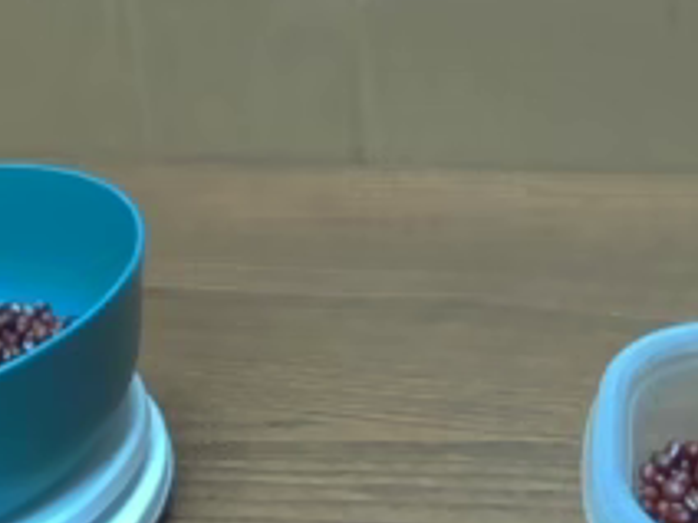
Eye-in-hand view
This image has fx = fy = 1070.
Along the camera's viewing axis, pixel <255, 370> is 0.464 meters out.
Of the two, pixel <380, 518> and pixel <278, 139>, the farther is pixel <278, 139>.
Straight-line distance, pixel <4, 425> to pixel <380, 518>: 0.140 meters.
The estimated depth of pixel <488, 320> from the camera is 0.483 meters.
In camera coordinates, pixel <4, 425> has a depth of 0.295 meters.
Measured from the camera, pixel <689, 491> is 0.323 meters away.
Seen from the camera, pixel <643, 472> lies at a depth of 0.330 meters.
